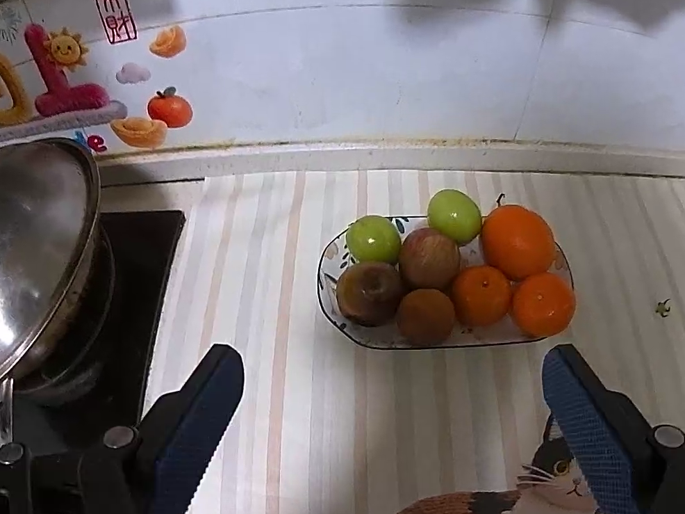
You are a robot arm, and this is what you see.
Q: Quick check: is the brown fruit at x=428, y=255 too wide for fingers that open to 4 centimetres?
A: Yes
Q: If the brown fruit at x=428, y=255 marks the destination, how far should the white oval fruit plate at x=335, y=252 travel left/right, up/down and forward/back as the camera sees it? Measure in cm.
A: 9.4 centimetres right, then 0.1 centimetres down, then 5.0 centimetres back
